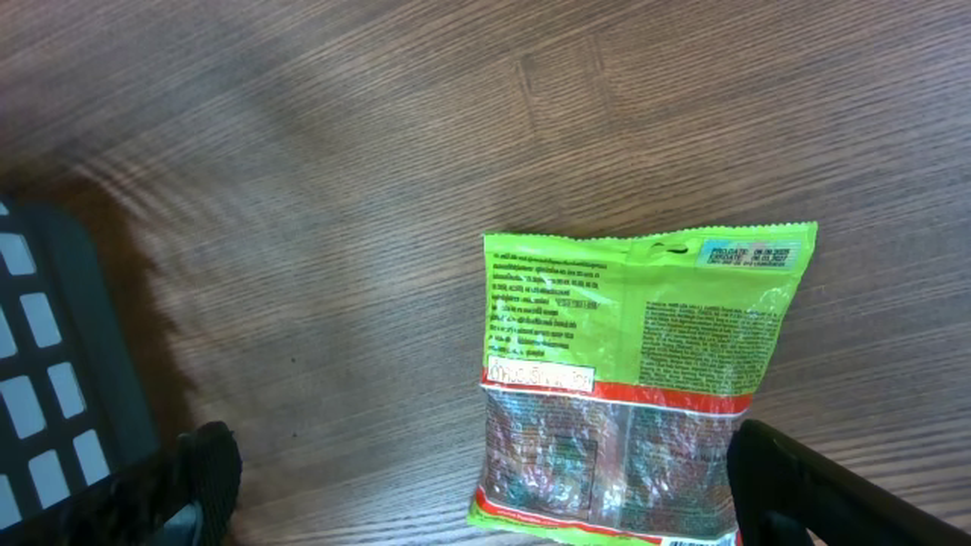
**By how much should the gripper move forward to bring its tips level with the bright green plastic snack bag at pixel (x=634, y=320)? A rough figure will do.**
about 12 cm

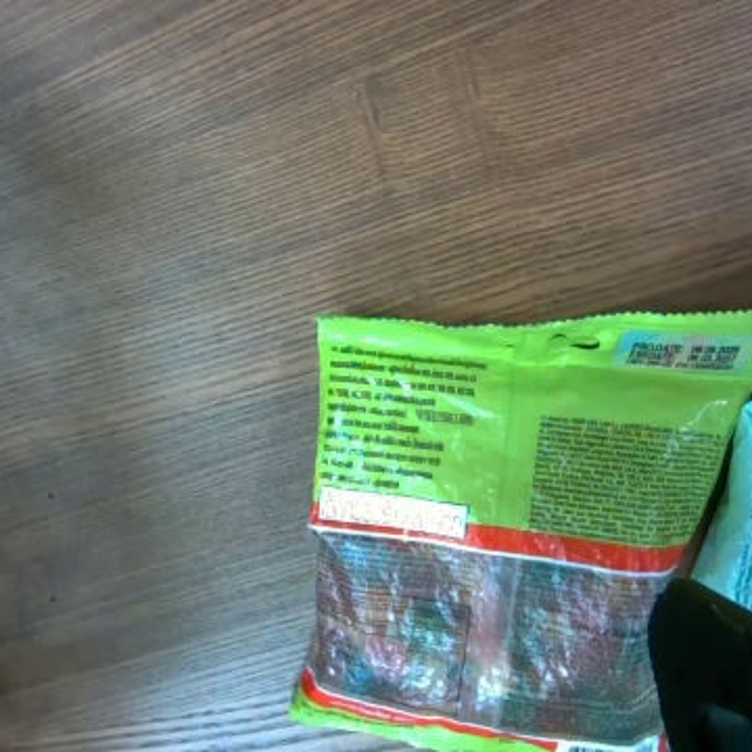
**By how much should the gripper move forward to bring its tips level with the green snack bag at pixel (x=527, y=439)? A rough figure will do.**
about 12 cm

